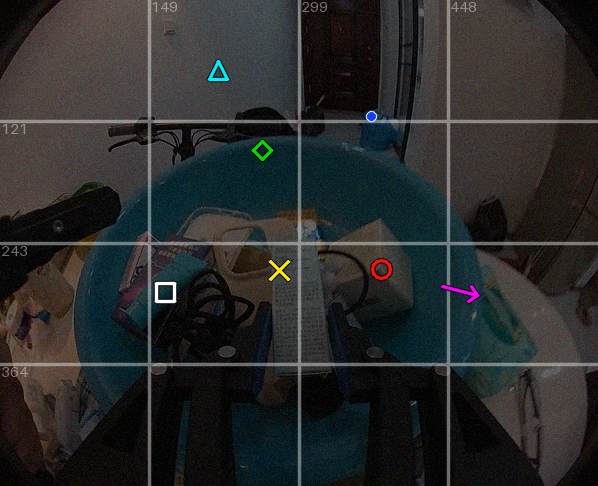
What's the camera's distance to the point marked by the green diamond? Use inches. 11.1
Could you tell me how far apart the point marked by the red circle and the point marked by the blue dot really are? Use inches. 95.2
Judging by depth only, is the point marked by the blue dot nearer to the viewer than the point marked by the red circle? no
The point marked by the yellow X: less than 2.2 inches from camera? no
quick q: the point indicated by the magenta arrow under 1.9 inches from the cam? no
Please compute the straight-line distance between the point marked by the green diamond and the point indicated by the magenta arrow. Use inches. 11.2
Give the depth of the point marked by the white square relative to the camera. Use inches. 5.3
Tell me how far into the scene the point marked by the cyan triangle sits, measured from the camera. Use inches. 42.2
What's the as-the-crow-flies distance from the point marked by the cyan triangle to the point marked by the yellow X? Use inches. 62.1
